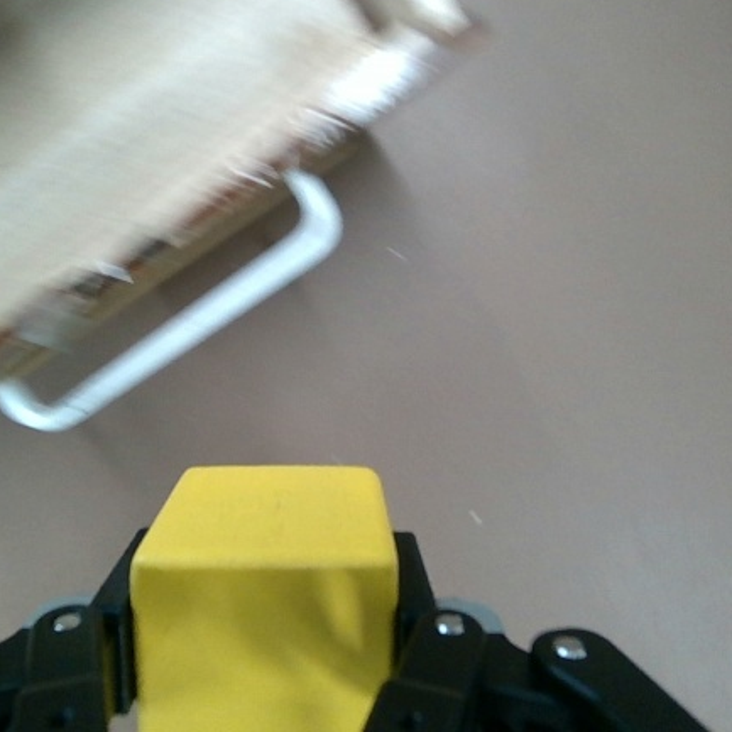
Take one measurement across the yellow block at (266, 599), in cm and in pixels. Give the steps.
Real span ≈ 4.9 cm
Edge pixels: (132, 599), (396, 599)
Span in the image = 396 − 132 = 264 px
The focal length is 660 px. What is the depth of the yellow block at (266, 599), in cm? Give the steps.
Depth = focal length × real span / span in the image = 660 × 4.9 / 264 = 12.3 cm
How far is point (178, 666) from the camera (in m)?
0.123
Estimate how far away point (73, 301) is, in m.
0.254
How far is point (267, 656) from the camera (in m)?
0.123
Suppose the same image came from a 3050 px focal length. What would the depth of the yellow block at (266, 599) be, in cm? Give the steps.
Depth = focal length × real span / span in the image = 3050 × 4.9 / 264 = 56.6 cm
